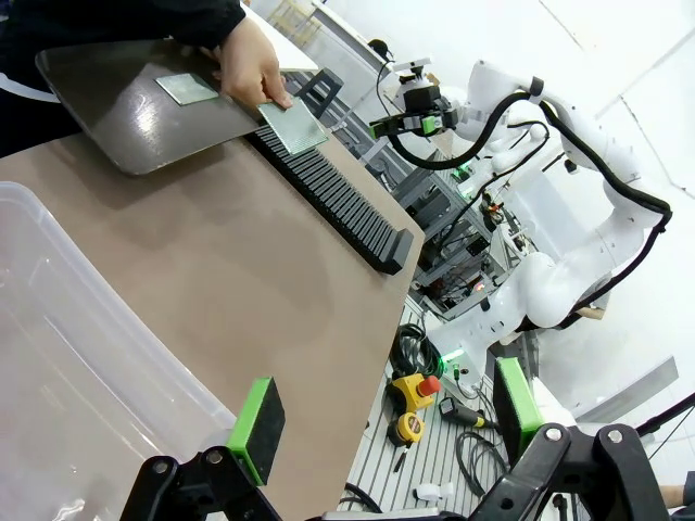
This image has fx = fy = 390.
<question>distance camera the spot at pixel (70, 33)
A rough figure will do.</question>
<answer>approximately 0.41 m</answer>
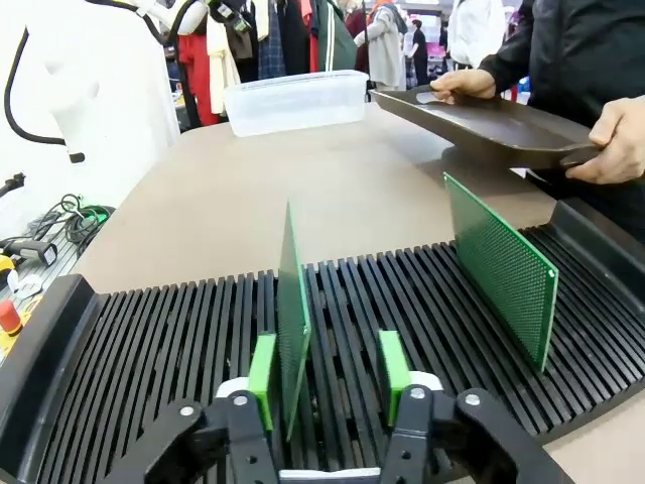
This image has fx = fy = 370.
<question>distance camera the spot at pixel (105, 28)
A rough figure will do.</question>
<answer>approximately 1.38 m</answer>
